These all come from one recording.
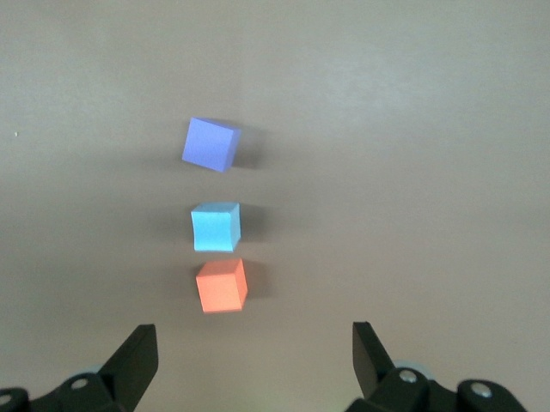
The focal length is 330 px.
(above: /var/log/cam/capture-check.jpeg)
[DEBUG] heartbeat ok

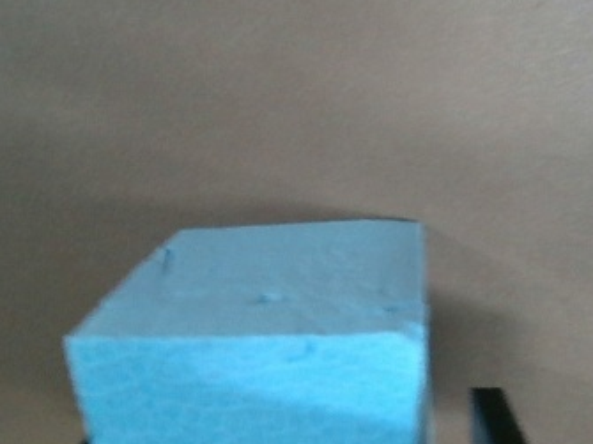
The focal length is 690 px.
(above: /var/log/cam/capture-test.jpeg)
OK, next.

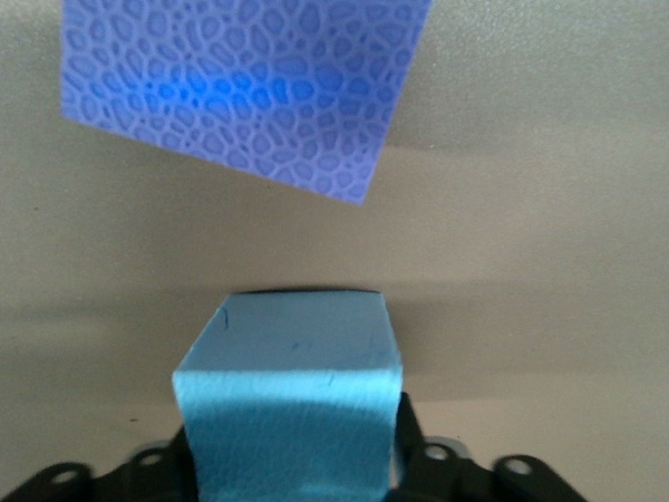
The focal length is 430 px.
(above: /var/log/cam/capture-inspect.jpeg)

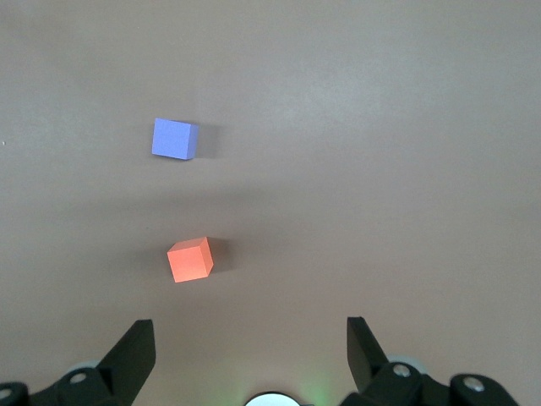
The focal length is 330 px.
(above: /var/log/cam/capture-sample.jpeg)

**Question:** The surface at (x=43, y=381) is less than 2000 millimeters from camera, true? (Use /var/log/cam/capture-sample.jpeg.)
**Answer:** Yes.

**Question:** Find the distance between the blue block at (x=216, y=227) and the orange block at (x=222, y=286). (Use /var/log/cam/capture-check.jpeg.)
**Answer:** That's roughly 97 millimeters.

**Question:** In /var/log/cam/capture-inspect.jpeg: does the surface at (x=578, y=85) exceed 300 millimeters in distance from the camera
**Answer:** No.

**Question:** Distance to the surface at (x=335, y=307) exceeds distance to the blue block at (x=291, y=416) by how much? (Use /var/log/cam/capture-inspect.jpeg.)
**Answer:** by 39 millimeters

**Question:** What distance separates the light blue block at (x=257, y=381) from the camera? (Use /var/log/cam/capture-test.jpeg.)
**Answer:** It's about 115 millimeters away.

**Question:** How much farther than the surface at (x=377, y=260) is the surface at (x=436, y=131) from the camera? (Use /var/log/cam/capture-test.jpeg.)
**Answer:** 28 millimeters, approximately.

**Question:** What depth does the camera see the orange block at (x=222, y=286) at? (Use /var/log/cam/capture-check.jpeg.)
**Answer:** The orange block at (x=222, y=286) sits about 520 millimeters away.

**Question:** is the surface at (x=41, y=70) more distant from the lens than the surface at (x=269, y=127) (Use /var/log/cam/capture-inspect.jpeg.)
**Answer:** Yes.

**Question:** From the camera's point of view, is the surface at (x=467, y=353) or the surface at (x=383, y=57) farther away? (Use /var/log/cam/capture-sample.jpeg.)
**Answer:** The surface at (x=467, y=353) is the more distant one.

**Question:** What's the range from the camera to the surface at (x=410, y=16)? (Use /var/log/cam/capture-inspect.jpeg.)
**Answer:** 72 millimeters from the camera.

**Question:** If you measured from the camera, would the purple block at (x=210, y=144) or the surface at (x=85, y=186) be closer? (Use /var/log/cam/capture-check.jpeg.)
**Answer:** The purple block at (x=210, y=144) sits closer.

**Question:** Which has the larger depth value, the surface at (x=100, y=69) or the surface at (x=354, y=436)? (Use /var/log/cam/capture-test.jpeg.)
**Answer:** The surface at (x=100, y=69) is the more distant one.

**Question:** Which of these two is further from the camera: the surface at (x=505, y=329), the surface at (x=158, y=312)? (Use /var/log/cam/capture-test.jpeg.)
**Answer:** My answer is the surface at (x=505, y=329).

